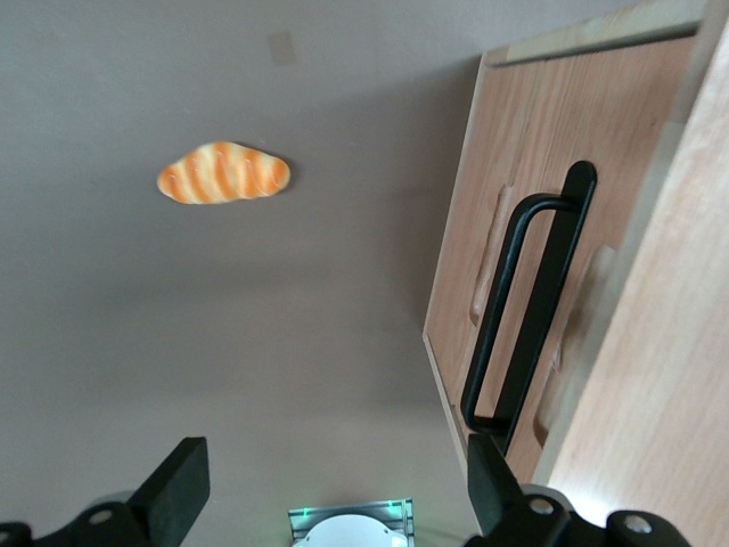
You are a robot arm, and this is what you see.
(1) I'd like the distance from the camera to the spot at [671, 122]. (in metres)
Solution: approx. 0.177 m
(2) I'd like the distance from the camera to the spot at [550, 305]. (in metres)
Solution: approx. 0.259 m
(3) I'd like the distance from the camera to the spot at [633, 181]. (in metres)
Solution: approx. 0.201 m
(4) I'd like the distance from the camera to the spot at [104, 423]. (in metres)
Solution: approx. 0.615 m
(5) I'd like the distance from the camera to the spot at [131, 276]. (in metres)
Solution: approx. 0.533 m
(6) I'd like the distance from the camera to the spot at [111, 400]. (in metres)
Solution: approx. 0.600 m
